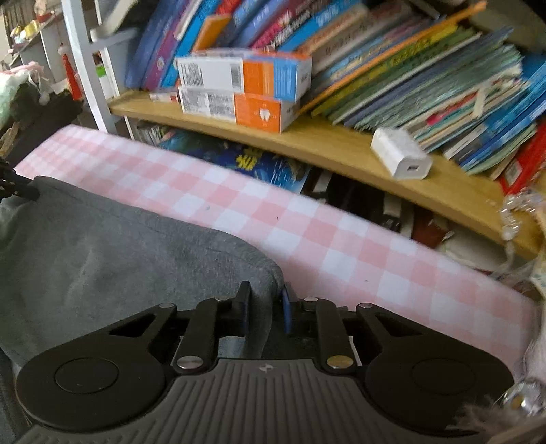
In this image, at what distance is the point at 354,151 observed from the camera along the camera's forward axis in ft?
0.79

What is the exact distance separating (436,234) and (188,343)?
0.36 meters

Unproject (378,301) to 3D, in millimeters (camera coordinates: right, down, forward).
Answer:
(91, 59, 182)

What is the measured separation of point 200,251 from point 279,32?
0.24m

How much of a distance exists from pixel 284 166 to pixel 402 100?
0.20 m

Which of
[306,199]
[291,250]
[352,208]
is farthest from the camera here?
[352,208]

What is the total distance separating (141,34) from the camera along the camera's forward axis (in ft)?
1.01

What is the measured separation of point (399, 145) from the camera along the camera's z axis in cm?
20.4

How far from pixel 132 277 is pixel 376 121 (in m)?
0.28

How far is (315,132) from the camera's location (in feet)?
0.86

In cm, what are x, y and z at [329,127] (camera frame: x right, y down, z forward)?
(7.5, -11.3, 26.9)

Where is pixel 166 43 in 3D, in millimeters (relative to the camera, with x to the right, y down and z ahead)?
(-148, -278, 292)

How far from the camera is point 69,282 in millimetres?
166

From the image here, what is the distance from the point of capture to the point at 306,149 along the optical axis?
245 mm

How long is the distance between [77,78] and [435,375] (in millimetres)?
690

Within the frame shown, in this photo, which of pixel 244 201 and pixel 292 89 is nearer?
pixel 292 89

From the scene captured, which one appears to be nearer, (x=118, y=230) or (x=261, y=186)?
(x=118, y=230)

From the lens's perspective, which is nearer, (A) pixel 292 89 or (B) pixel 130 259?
(B) pixel 130 259

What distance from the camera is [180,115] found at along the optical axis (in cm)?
30.4

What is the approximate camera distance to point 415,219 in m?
0.33

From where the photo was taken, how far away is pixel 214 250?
0.18 meters

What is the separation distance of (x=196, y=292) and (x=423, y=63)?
28.3cm

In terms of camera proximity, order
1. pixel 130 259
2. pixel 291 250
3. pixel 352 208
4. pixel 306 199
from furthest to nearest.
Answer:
pixel 352 208 > pixel 306 199 > pixel 291 250 > pixel 130 259
